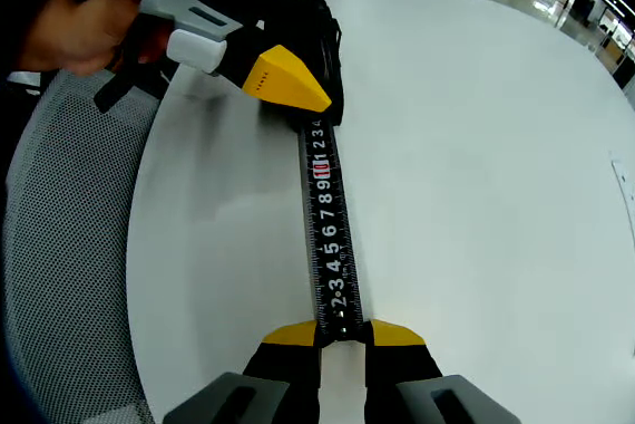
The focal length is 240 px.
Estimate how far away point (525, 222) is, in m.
0.139
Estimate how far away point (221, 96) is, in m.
0.190
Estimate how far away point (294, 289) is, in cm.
13.3
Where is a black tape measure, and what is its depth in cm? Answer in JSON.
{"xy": [333, 271], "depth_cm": 11.4}
